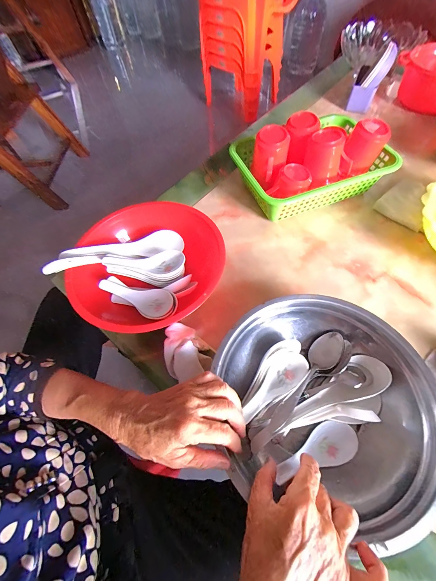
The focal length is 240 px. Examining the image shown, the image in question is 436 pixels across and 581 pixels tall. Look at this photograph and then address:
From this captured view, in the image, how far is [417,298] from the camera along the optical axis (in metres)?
0.401

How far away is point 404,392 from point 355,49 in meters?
1.054

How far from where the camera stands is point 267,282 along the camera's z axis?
1.424 feet

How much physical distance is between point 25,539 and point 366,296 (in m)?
0.506

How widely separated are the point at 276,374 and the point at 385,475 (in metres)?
0.156

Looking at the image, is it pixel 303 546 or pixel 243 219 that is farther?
pixel 243 219

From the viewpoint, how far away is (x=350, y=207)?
0.522m

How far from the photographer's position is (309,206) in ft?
1.592

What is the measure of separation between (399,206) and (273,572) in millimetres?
602

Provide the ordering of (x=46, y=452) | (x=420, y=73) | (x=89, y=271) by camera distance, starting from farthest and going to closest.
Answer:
(x=420, y=73), (x=89, y=271), (x=46, y=452)

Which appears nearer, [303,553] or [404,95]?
[303,553]

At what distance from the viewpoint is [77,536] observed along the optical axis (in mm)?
238

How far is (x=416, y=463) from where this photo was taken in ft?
0.840

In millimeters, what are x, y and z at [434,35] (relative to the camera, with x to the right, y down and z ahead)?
(881, -1039, 959)

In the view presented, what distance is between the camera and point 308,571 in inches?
6.96

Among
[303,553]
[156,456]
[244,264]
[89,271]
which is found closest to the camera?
[303,553]

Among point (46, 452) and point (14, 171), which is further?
point (14, 171)

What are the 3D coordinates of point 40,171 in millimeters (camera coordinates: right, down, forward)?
(-1080, -727, 1436)

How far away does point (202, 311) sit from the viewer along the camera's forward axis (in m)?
0.418

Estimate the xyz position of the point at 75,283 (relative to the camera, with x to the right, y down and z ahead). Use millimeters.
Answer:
(-238, -11, 393)

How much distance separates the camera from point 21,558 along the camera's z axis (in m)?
0.187

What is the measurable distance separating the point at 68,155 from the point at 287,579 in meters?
2.218

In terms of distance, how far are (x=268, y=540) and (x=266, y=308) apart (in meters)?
0.231
